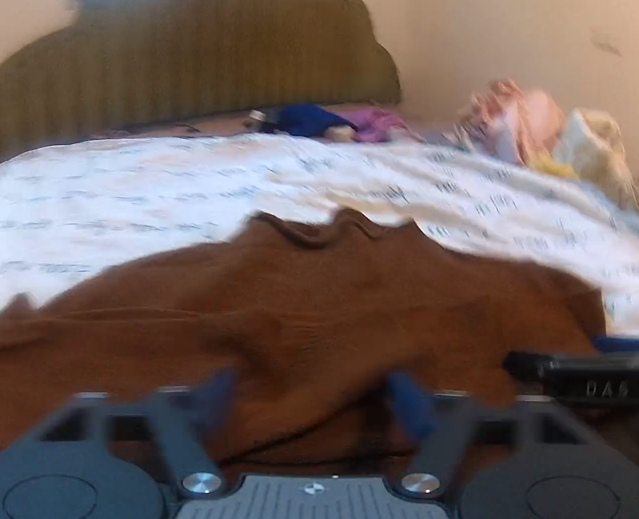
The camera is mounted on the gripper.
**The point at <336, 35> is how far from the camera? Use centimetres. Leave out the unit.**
141.5

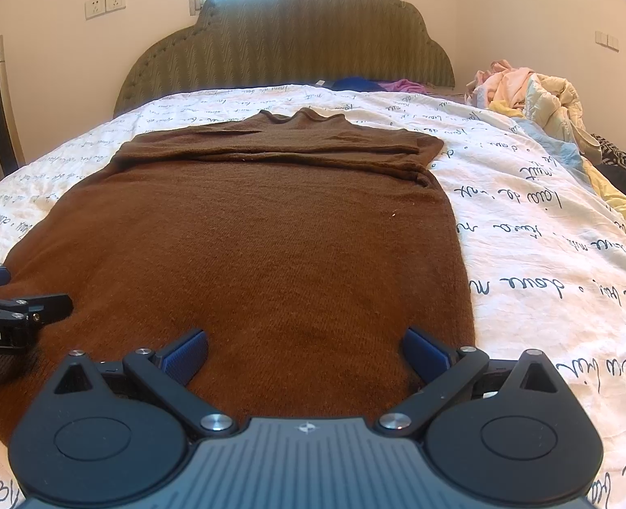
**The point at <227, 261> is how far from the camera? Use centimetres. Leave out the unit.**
18.5

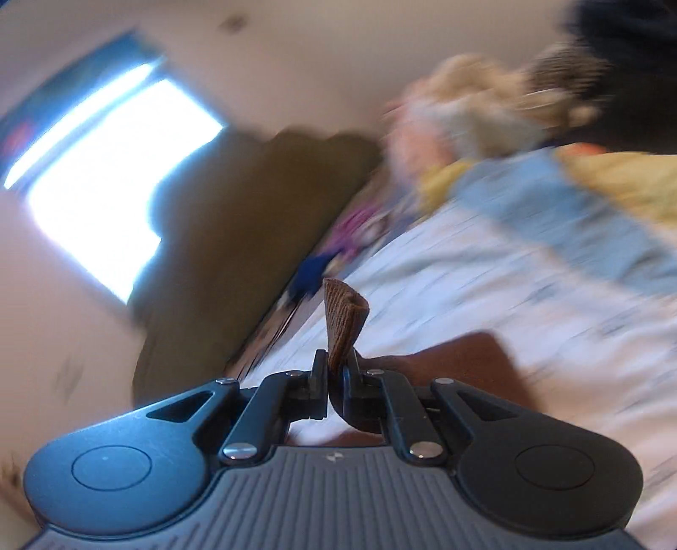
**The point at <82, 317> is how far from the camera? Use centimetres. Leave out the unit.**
100.1

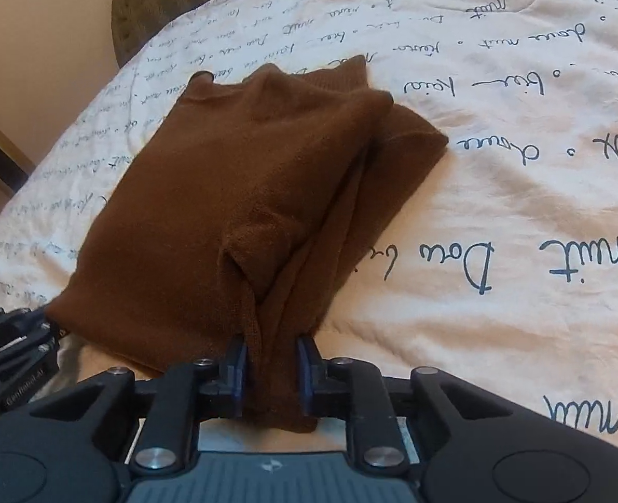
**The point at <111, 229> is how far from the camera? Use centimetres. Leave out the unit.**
21.5

